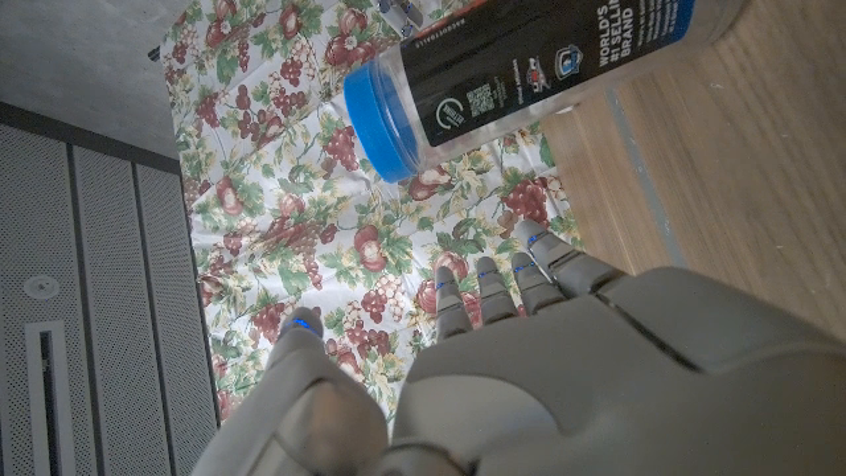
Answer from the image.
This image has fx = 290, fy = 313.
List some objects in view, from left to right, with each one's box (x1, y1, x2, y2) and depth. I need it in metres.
1. floral tablecloth: [161, 0, 578, 420]; 0.709 m
2. clear plastic jar: [345, 0, 744, 182]; 0.141 m

